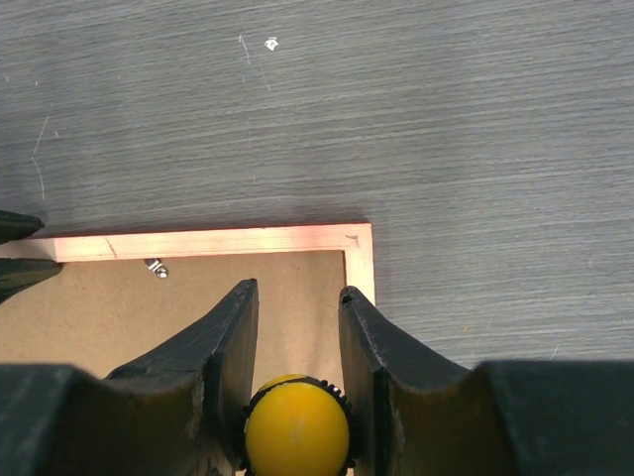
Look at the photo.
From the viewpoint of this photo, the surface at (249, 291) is 14 cm away.
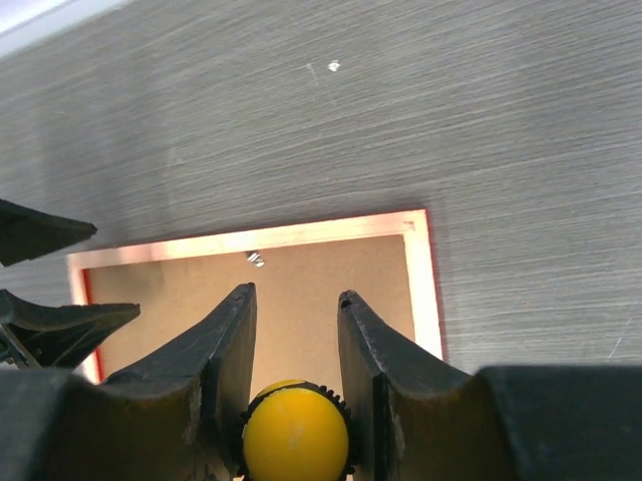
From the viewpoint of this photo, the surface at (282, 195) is 34 cm away.
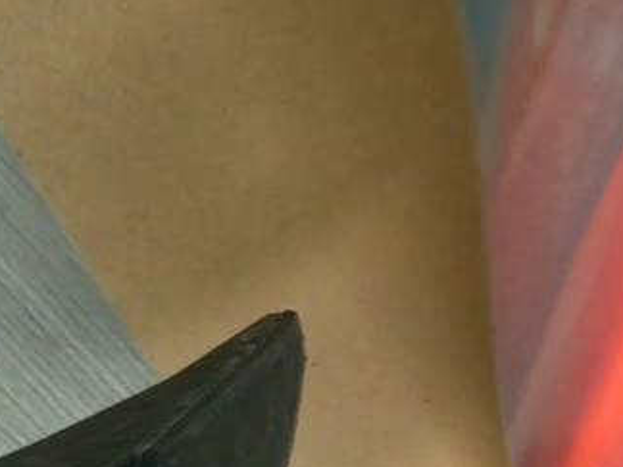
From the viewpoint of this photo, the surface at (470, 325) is 25 cm away.
